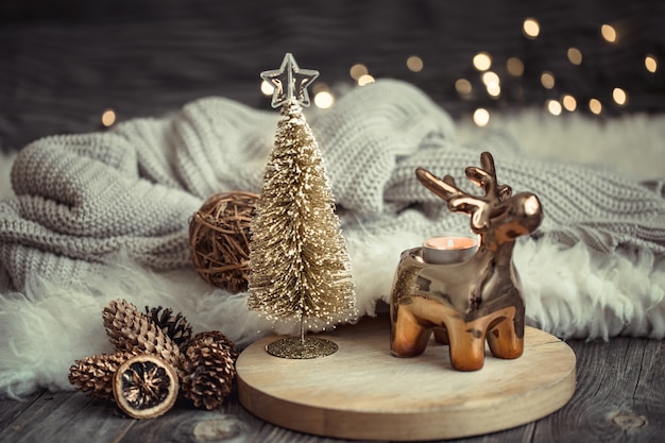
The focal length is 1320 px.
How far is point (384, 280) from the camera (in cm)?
95.2
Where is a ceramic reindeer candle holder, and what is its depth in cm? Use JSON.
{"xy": [466, 279], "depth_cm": 83.5}
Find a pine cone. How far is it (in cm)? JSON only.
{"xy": [137, 333], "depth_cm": 89.0}
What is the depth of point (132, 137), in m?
1.18
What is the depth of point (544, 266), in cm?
99.0
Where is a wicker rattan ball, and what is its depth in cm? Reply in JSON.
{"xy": [223, 239], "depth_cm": 97.8}
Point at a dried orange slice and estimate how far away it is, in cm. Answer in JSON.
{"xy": [146, 387], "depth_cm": 84.8}
